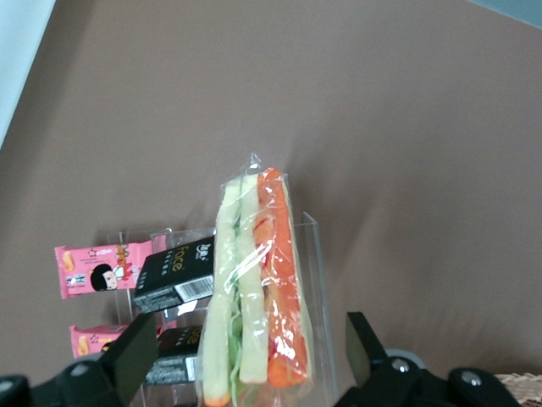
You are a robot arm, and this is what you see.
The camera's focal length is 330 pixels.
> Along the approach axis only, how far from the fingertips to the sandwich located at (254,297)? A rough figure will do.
19 millimetres
